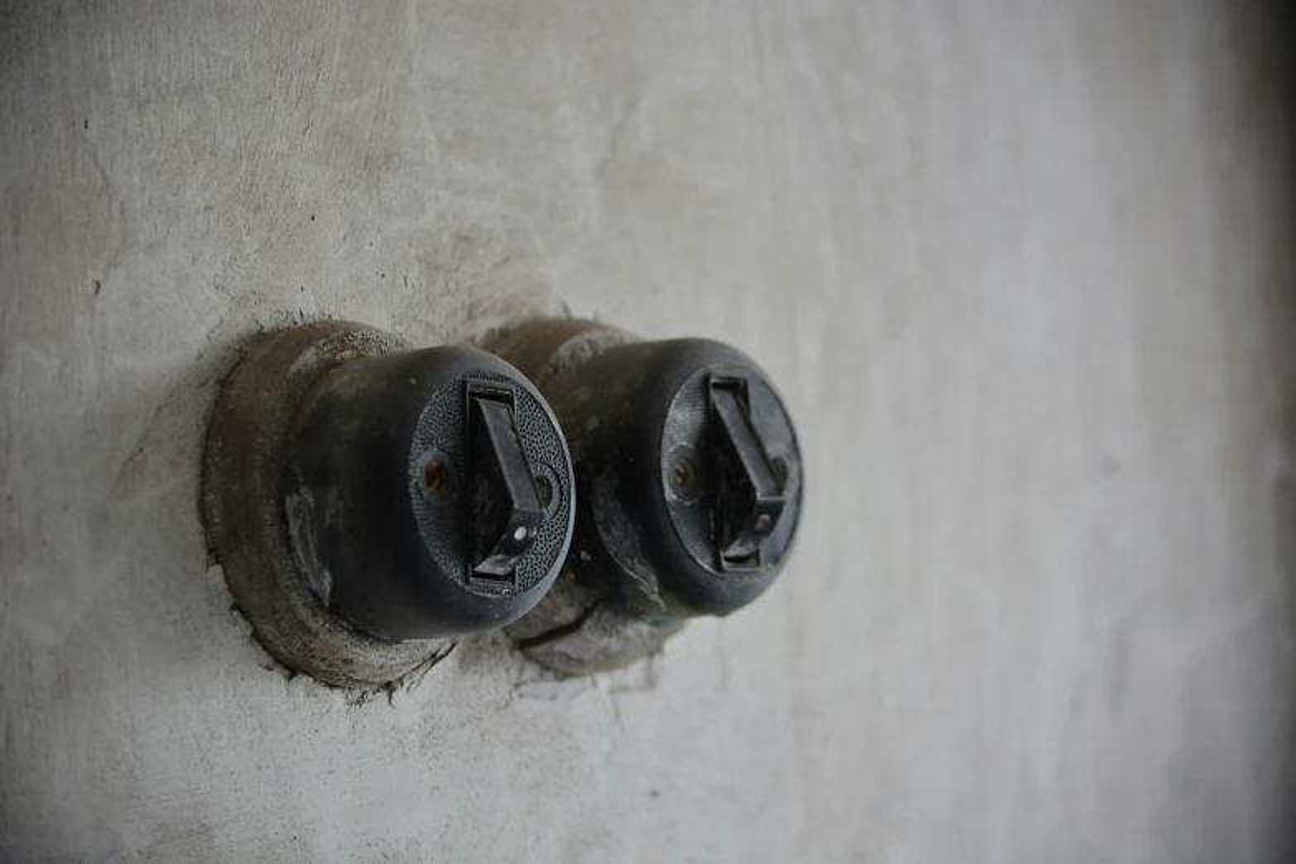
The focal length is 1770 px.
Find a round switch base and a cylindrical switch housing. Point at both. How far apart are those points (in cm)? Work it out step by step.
Round switch base: pixel (265, 520), depth: about 36.4 cm
Cylindrical switch housing: pixel (427, 494), depth: about 35.5 cm
Offset across the image: about 3.5 cm
Depth offset = 36.4 - 35.5 = 0.9 cm
Straight-line distance = sqrt(offset across the image^2 + depth offset^2) = sqrt(3.5^2 + 0.9^2) = 3.6 cm
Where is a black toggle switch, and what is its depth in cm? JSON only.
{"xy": [499, 489], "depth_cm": 35.8}
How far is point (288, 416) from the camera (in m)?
0.37
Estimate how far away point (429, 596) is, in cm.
35.3
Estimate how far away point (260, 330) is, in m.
0.38
